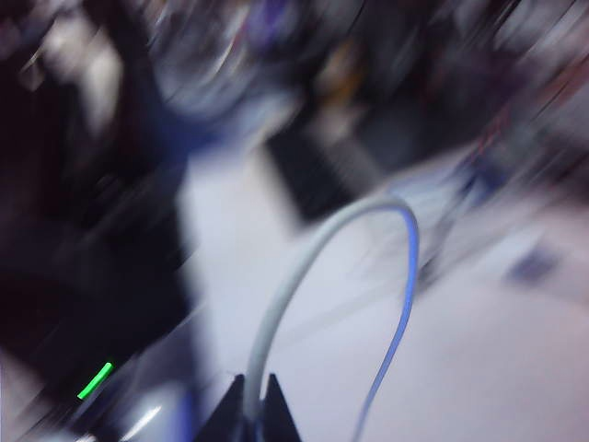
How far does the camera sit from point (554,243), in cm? The camera is 60.8 centimetres from point (554,243).
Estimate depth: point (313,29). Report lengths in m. That's 1.192 metres.
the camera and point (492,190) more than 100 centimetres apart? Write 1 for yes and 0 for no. 0
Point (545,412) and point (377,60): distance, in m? It's about 0.821 metres.
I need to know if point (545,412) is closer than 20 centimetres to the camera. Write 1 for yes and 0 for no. 0
